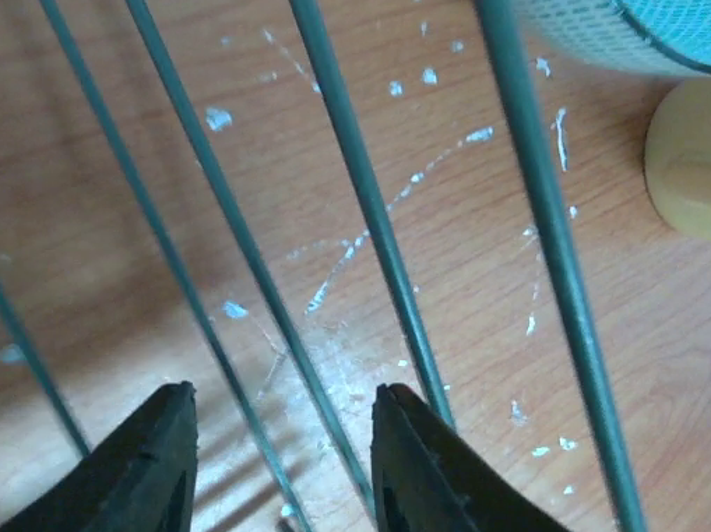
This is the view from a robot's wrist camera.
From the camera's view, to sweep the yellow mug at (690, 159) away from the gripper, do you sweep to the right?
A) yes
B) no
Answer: A) yes
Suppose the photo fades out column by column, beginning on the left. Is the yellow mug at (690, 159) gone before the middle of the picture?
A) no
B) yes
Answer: A) no
